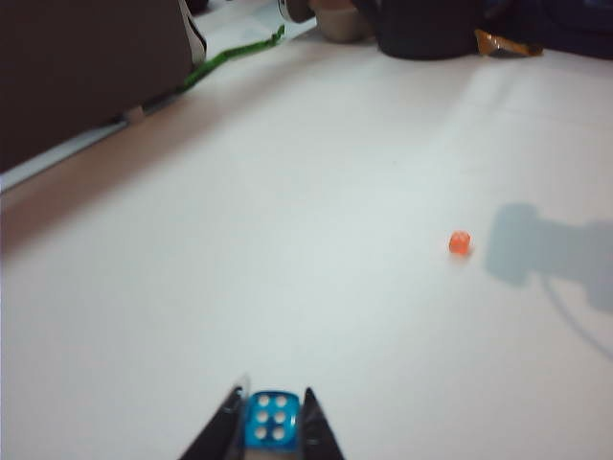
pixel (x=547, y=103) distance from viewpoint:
18 in
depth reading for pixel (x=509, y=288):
11 in
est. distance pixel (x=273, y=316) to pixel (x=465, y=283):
5 in
